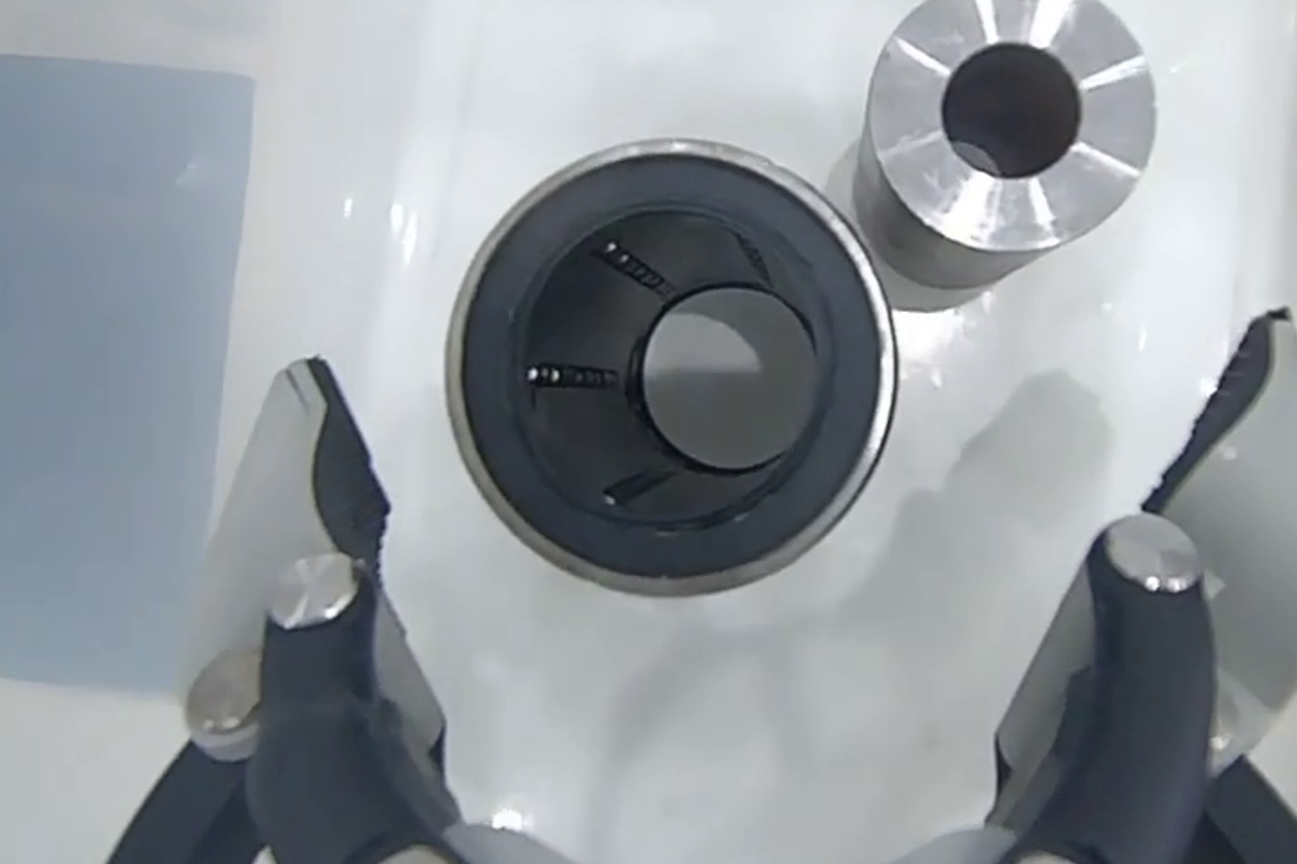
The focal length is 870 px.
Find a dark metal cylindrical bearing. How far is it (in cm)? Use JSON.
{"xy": [674, 336], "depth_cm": 16.7}
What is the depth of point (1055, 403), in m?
0.160
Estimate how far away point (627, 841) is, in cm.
16.1
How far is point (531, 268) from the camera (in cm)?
9.9
